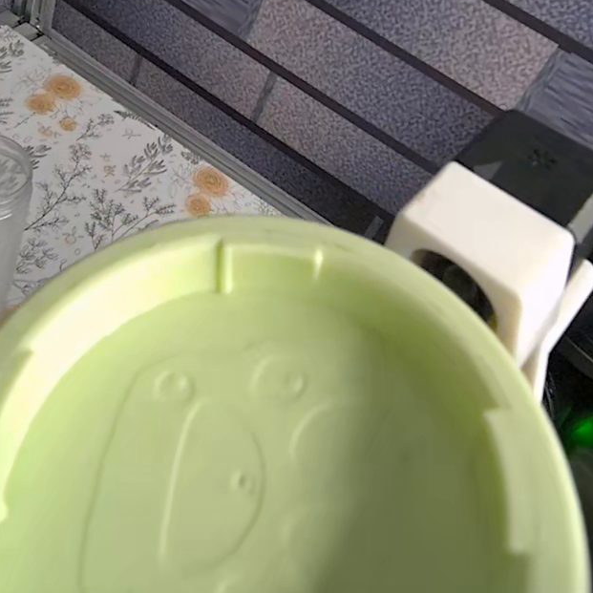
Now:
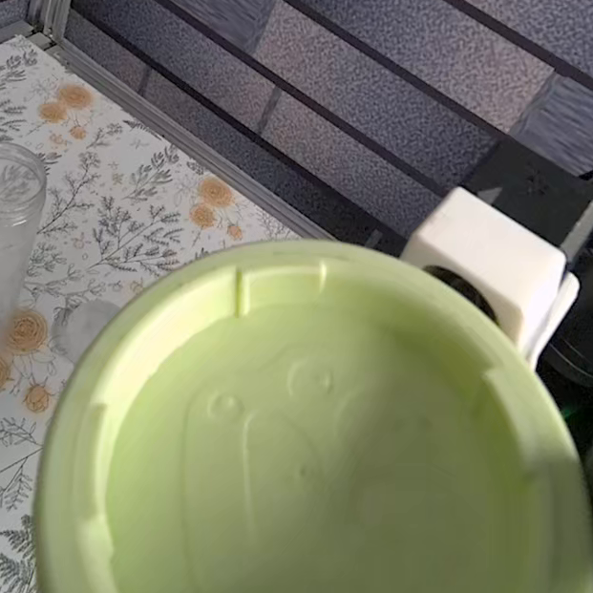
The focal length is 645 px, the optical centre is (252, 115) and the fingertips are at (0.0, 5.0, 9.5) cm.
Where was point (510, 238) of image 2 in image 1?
[509, 217]
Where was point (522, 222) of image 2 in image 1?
[524, 199]
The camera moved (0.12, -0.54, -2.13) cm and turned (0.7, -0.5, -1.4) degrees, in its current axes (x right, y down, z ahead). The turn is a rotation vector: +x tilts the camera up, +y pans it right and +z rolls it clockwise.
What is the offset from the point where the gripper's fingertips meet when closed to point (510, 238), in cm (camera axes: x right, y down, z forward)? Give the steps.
Match in image 1: (509, 217)
Lens distortion: small
Corrected for the turn = (509, 217) rotated by (-0.7, 0.5, 1.4) degrees = (513, 232)
Shift in y = 232 - 238 = -6 px, too small to triangulate
Depth by eye: about 14.7 cm
Right of the camera: about 5.9 cm
Down from the camera: about 2.6 cm
From the fingertips = (right, down, depth) - fingertips = (5.9, 2.6, 14.7) - (0.0, 5.0, 9.5) = (5.9, -2.4, 5.2) cm
Between the fingers? no
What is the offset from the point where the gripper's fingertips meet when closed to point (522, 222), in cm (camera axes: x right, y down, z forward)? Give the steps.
Match in image 1: (524, 199)
Lens distortion: small
Corrected for the turn = (524, 199) rotated by (-0.7, 0.5, 1.4) degrees = (529, 214)
Shift in y = 214 - 222 = -8 px, too small to triangulate
Depth by eye: about 15.1 cm
Right of the camera: about 6.3 cm
Down from the camera: about 2.3 cm
From the fingertips = (right, down, depth) - fingertips = (6.3, 2.3, 15.1) - (0.0, 5.0, 9.5) = (6.3, -2.7, 5.6) cm
Between the fingers? no
